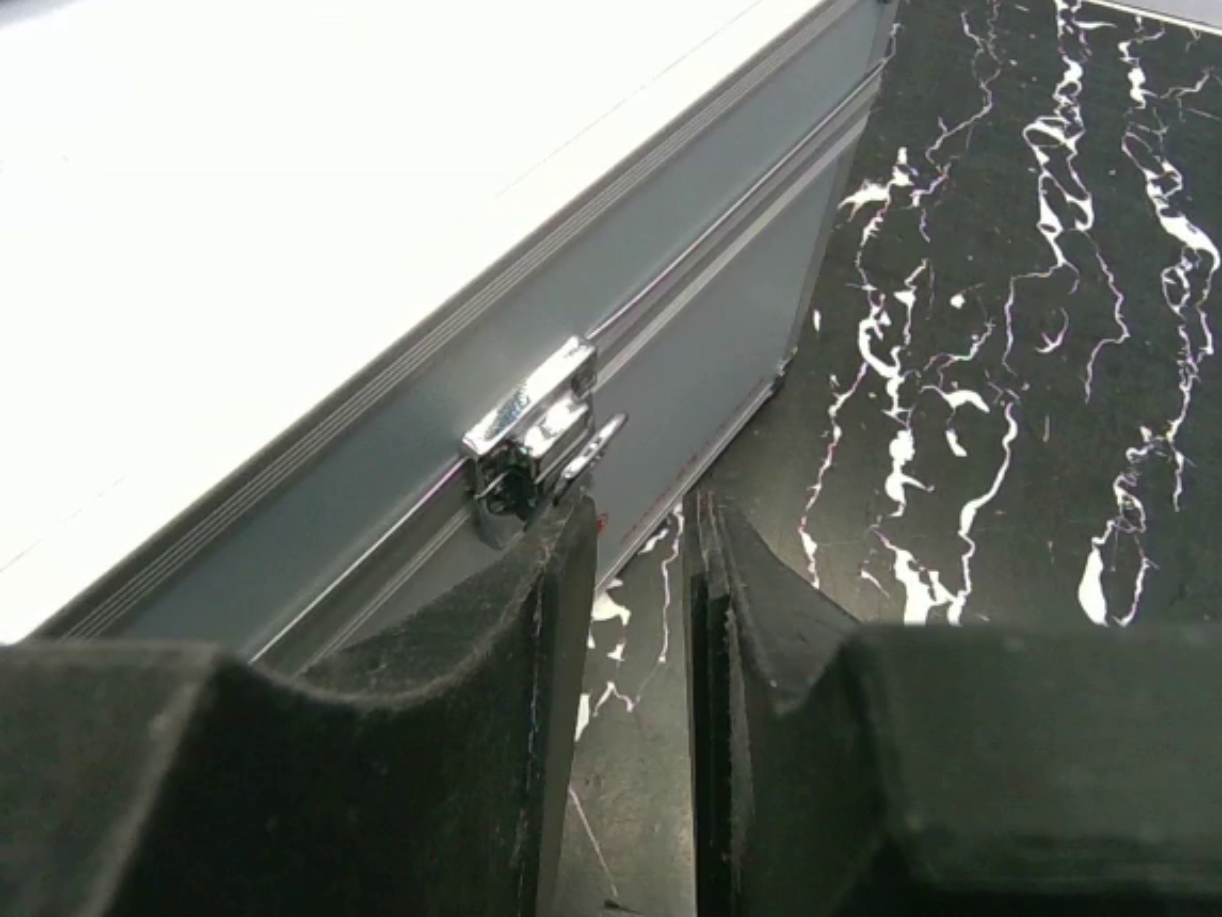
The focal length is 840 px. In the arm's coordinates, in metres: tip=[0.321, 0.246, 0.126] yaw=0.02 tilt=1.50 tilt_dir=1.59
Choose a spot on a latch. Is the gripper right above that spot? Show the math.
Latch: at (529, 444)
Spot straight below the gripper: (633, 694)
Offset right in the picture: about -0.018 m
Offset up in the picture: about 0.003 m
Picture right, in the arm's axes = (cos(yaw), sin(yaw)) = (cos(0.02), sin(0.02)) = (1.000, 0.020)
Picture up, in the arm's axes = (-sin(yaw), cos(yaw)) = (-0.020, 1.000)
Move = offset right * picture right + offset up * picture up = -0.018 * (1.000, 0.020) + 0.003 * (-0.020, 1.000) = (-0.018, 0.003) m
Goal = tip + move = (0.321, 0.246) + (-0.018, 0.003) = (0.303, 0.249) m
Length of the move = sqrt((-0.018)^2 + 0.003^2) = 0.018 m
Lined up (within 0.02 m)? 0.018 < 0.02, so yes
